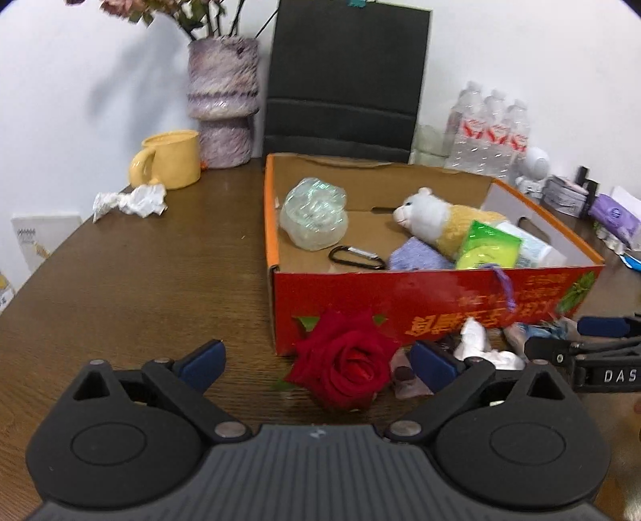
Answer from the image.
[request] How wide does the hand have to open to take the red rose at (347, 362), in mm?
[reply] roughly 47 millimetres
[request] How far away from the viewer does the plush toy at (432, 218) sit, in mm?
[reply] Around 298 millimetres.
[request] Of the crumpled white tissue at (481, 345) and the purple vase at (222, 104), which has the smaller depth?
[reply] The crumpled white tissue sits closer.
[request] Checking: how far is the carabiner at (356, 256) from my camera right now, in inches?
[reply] 11.6 inches, roughly.
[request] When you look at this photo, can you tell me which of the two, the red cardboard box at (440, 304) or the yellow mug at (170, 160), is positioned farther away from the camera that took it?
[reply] The more distant is the yellow mug.
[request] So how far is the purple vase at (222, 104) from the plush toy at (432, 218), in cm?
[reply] Roughly 37.1 centimetres in a straight line.
